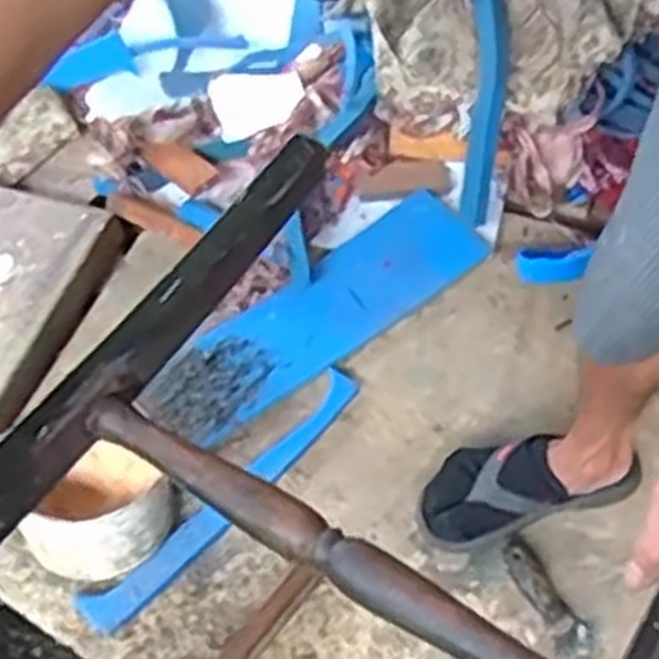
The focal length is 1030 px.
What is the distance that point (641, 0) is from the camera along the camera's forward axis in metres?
1.363

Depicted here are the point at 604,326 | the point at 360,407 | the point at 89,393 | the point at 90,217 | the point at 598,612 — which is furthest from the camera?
the point at 90,217

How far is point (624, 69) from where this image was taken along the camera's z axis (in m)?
1.356

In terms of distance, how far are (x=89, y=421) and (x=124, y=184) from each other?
92.9cm

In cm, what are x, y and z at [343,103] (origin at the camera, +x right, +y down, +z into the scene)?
(1.9, -31.4, 141.8)

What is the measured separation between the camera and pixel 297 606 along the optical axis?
1086 millimetres

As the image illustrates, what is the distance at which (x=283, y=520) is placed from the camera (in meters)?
0.537

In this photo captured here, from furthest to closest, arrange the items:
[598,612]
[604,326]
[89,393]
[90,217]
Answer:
[90,217], [598,612], [604,326], [89,393]

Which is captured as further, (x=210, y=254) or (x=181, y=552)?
(x=181, y=552)

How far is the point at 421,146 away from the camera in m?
1.508

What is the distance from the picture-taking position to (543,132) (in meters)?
1.421

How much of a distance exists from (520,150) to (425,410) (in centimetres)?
42.8

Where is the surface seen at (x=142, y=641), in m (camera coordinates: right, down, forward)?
(-0.197, 0.330, 1.112)

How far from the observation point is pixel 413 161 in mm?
1502

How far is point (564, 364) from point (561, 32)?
0.441 m

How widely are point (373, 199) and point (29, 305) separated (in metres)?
0.491

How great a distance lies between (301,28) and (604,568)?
91.1cm

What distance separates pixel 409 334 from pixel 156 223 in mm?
390

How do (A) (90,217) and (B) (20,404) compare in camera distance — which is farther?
(A) (90,217)

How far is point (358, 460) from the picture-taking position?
1.234 metres

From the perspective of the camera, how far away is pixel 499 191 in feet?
4.880

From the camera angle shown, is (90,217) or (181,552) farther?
(90,217)

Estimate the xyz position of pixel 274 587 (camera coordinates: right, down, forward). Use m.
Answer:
(-0.060, 0.283, 1.139)
